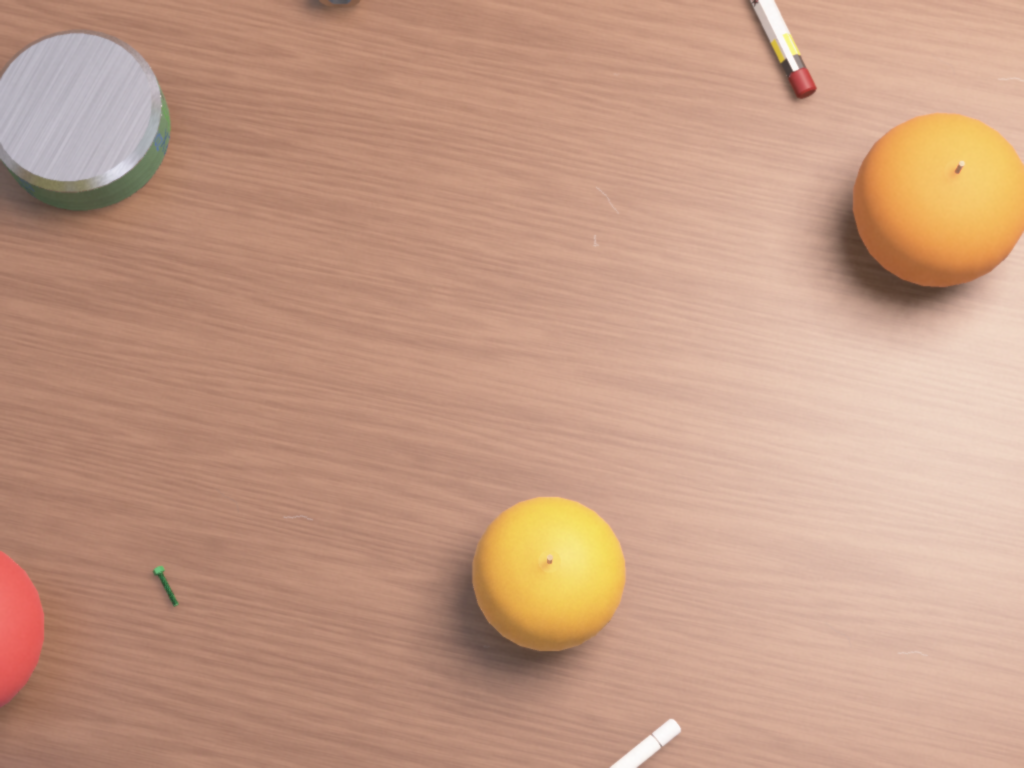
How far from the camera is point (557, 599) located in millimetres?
877

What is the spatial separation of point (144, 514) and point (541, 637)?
20.5 cm

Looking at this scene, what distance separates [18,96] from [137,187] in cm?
7.1

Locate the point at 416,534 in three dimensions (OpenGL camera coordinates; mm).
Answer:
(-45, -71, -947)

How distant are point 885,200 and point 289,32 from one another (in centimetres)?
31.5

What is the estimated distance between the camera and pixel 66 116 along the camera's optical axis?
0.96 metres

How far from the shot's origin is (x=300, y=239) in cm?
98.5

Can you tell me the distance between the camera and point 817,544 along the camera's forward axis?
3.099 ft

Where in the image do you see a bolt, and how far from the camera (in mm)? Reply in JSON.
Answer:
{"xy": [165, 584], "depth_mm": 938}

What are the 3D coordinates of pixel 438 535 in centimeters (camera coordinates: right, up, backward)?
(-3.5, -7.2, -94.7)

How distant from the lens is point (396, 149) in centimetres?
99.7

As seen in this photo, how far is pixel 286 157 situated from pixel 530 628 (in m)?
0.28

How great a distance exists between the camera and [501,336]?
3.189ft

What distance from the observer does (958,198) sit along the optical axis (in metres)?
0.91

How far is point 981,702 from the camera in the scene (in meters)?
0.93

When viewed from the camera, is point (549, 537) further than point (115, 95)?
No

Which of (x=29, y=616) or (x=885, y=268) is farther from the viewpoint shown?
(x=885, y=268)

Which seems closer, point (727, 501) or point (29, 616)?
point (29, 616)
